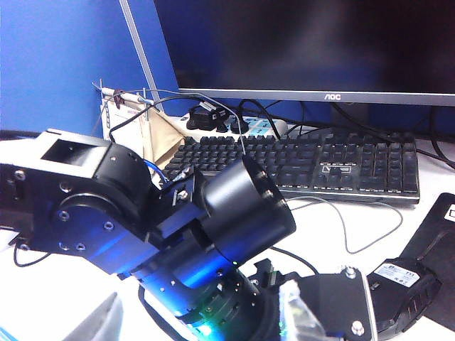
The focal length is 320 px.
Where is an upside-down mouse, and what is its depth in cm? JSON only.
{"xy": [402, 280], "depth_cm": 32.4}
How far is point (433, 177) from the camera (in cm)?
50.2
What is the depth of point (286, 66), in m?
0.510
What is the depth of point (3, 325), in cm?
43.0
